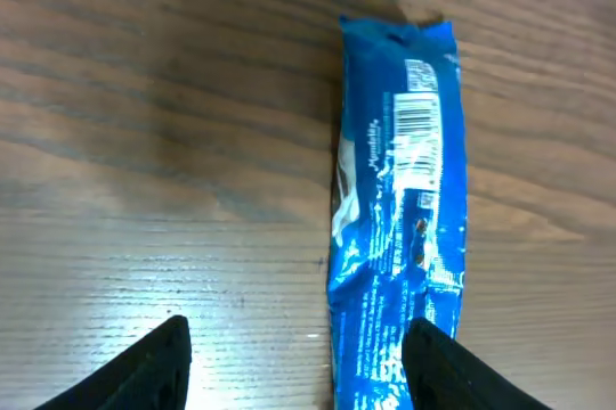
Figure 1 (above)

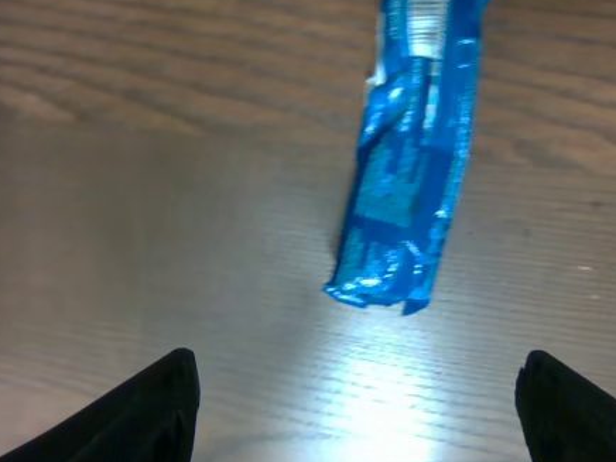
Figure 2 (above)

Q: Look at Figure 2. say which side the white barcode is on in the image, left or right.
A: Right.
